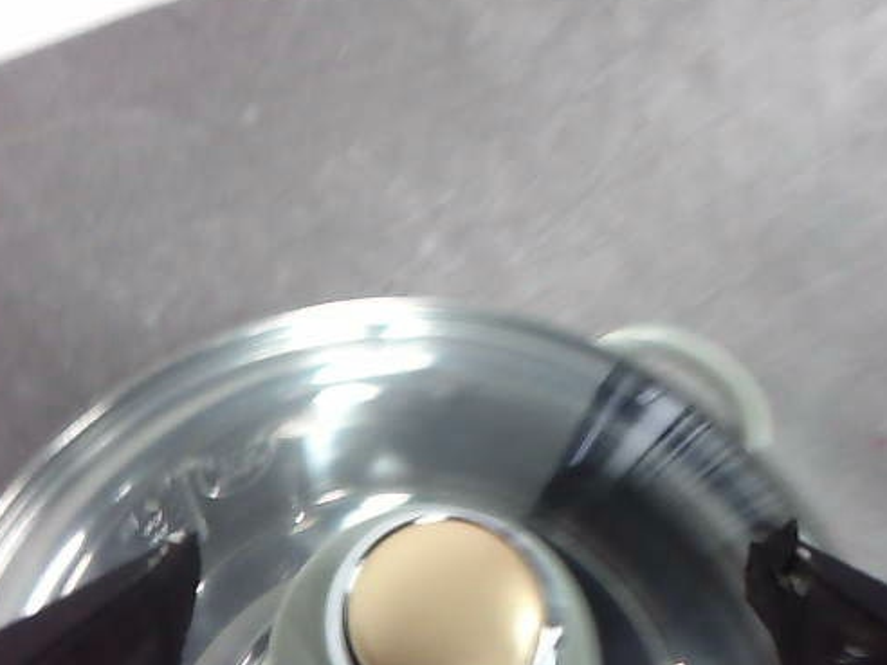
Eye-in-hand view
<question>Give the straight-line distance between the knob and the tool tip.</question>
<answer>Approx. 3.4 centimetres.</answer>
